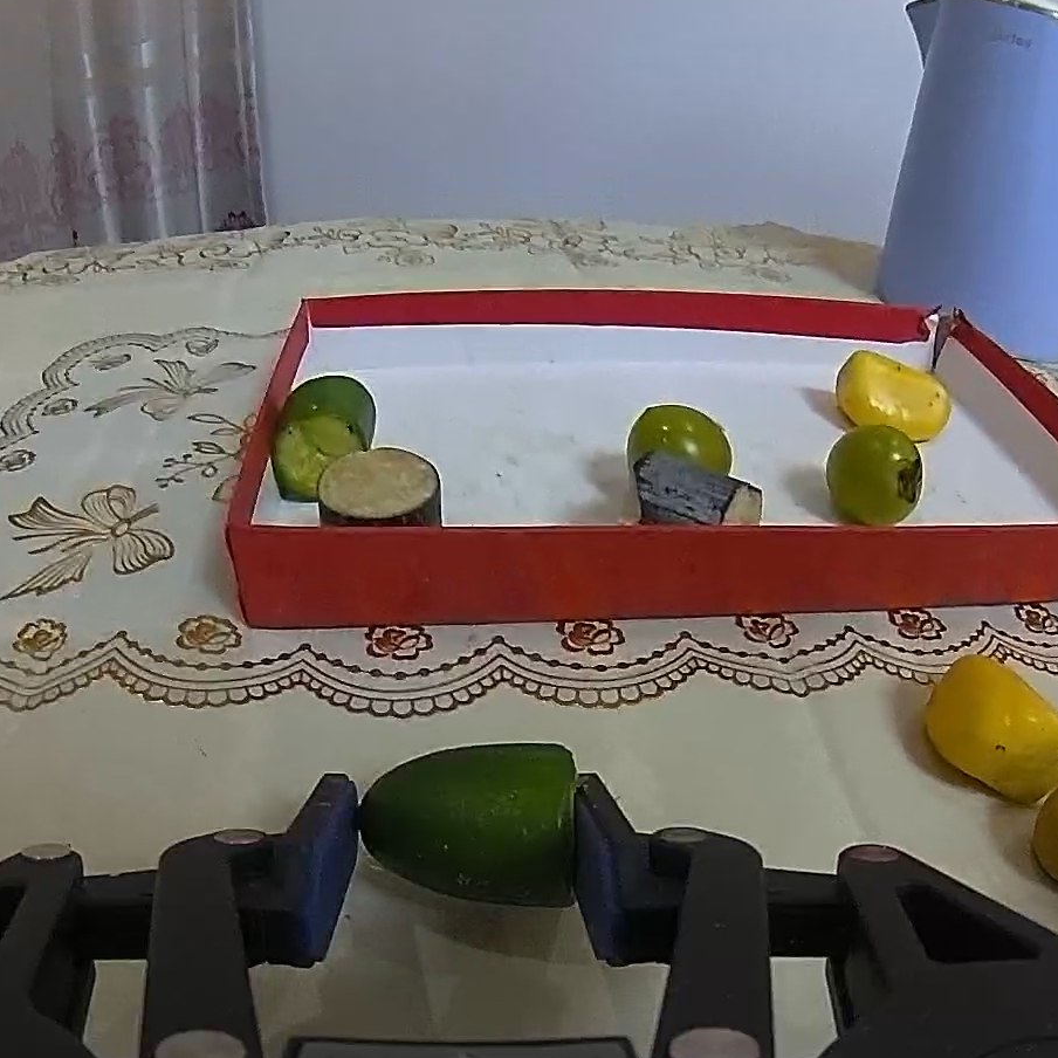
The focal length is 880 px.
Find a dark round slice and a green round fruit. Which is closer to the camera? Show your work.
Dark round slice: at (385, 486), depth ≈ 23.4 cm
Green round fruit: at (873, 469), depth ≈ 26.6 cm
Comparison: 23.4 < 26.6
Closer: dark round slice
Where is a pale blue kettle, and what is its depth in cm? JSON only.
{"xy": [1003, 205], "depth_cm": 41.3}
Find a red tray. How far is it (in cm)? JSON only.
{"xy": [522, 396], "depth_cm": 35.6}
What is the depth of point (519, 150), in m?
1.152
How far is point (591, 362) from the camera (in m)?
0.383
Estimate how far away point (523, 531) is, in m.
0.221
